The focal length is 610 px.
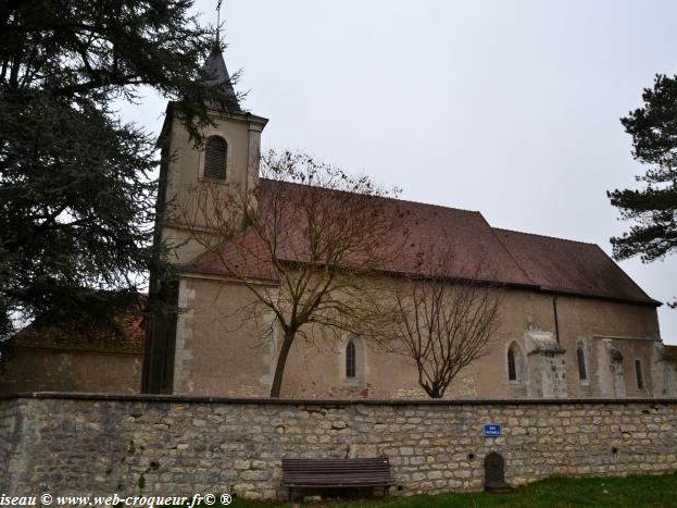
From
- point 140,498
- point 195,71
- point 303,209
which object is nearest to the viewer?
point 140,498

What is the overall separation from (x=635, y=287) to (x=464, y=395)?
1126cm

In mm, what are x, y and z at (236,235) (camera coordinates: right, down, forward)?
(-2960, -535, 17628)

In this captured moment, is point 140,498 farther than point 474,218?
No

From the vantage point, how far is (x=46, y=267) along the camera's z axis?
37.5ft

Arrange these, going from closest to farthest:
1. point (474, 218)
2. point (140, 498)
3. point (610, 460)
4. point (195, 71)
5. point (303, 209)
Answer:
point (140, 498), point (610, 460), point (195, 71), point (303, 209), point (474, 218)

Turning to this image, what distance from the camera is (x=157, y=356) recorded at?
18.1 metres

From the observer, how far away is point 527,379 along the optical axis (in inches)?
829

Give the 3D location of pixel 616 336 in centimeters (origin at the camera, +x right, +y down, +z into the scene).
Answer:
(1097, 326, 2397)

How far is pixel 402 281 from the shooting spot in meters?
19.1

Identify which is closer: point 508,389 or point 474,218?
point 508,389

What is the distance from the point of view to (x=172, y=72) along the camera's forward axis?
43.8 ft

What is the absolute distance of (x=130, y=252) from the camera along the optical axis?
12.3 meters

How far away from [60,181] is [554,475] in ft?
33.6

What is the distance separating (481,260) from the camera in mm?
21292

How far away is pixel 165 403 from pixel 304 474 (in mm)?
2541

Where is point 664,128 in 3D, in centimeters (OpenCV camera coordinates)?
(1165, -446, 2172)

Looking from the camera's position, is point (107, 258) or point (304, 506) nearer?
point (304, 506)

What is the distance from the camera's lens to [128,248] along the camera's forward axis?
12285 mm

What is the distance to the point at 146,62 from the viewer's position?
13176 mm

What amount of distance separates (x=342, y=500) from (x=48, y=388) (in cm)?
1183

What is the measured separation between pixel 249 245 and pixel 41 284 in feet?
23.7

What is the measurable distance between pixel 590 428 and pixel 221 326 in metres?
9.65
